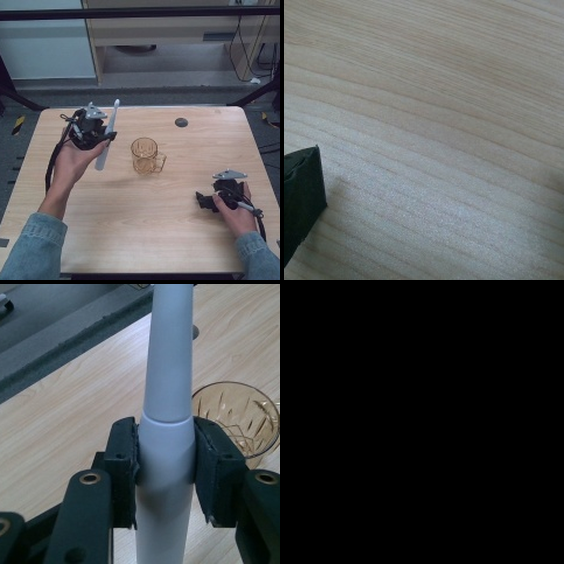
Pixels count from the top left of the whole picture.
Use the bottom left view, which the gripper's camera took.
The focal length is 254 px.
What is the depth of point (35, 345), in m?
1.394
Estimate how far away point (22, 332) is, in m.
1.473
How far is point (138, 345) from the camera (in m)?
0.420
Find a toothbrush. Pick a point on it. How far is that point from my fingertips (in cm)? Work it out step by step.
Where the fingertips would meet: pixel (159, 440), depth ≈ 11.4 cm
Toothbrush: pixel (165, 436), depth ≈ 8.7 cm
Ahead = object depth - fingertip depth = 8.7 - 11.4 = -2.7 cm
Right of the fingertips ≈ 0.0 cm
Down from the fingertips ≈ -0.3 cm
Distance = sqrt(ahead^2 + right^2 + down^2) = sqrt((-2.7)^2 + 0.0^2 + (-0.3)^2) = 2.7 cm
